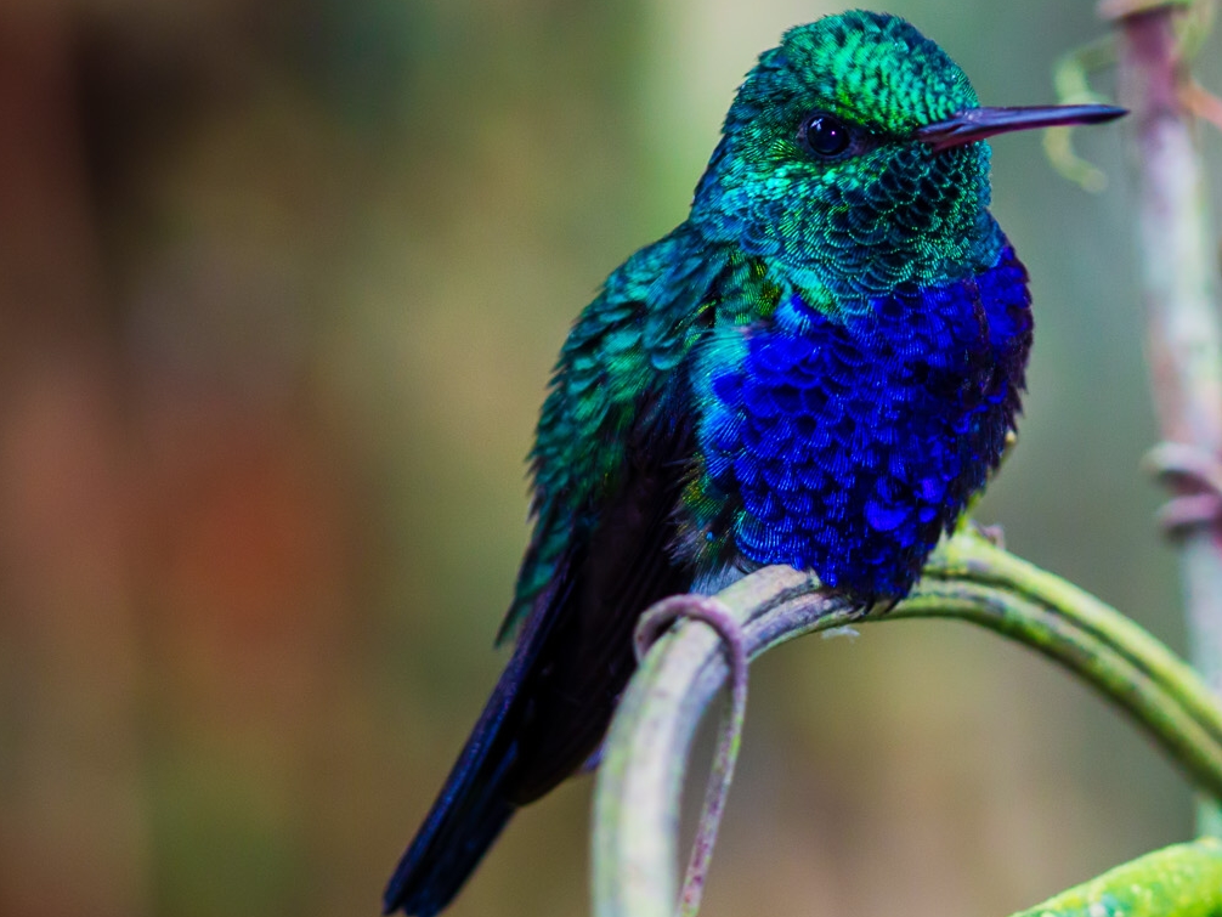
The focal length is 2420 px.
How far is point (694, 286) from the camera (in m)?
0.185
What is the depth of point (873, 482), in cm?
18.3
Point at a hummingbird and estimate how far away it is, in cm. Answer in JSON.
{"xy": [756, 396], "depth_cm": 18.4}
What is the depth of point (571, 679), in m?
0.174
